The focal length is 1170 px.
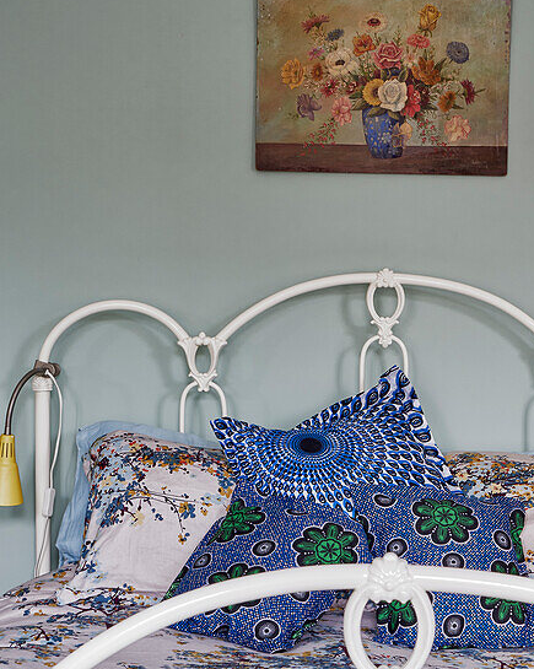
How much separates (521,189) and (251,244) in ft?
2.15

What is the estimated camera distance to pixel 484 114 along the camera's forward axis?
8.82 feet

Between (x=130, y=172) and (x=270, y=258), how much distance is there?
1.28ft

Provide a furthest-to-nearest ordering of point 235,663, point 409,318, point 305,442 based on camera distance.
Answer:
point 409,318 > point 305,442 > point 235,663

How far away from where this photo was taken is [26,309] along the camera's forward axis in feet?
9.27

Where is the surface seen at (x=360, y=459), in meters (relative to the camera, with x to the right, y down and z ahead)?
(0.19, 0.25, 2.32)

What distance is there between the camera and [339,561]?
2.11 meters

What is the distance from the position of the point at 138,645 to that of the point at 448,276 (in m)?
1.15

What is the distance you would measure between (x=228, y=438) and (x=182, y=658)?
533mm

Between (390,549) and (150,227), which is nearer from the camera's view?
(390,549)

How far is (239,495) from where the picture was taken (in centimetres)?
229

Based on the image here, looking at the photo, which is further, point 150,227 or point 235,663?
point 150,227

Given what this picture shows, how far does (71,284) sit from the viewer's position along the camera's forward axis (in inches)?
111

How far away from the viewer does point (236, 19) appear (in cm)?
273

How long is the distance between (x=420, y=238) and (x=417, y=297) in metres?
0.14

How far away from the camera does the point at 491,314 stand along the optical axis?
2.74 m

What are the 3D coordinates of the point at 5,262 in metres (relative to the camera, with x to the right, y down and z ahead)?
(-0.62, -0.17, 2.82)

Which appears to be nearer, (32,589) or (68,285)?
(32,589)

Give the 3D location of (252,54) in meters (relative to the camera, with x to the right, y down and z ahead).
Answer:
(-0.04, -0.66, 2.73)

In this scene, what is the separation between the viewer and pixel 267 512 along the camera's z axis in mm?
2216

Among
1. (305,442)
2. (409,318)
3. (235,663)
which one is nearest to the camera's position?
(235,663)

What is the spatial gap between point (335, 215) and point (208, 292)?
0.35 meters

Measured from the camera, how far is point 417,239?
2.74 meters
